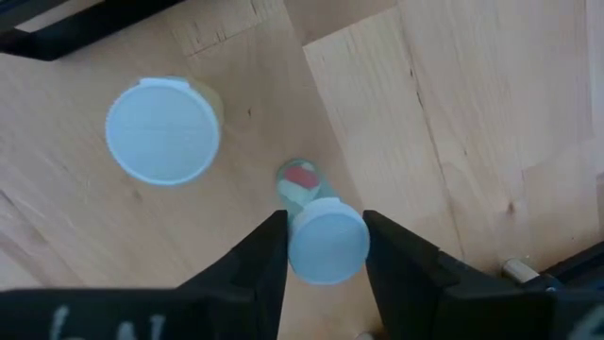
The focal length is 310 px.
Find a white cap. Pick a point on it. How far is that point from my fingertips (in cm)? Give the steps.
Where the fingertips would meet: pixel (331, 220), depth: about 10.9 cm
White cap: pixel (162, 128), depth: about 7.2 cm
Forward = object depth - fingertip depth = 7.2 - 10.9 = -3.7 cm
Right of the fingertips: about -4.3 cm
Down from the fingertips: about -2.8 cm
Distance = sqrt(forward^2 + right^2 + down^2) = sqrt((-3.7)^2 + (-4.3)^2 + (-2.8)^2) = 6.3 cm
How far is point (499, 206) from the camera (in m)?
0.175
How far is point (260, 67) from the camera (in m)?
0.130
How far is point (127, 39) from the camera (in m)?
0.118
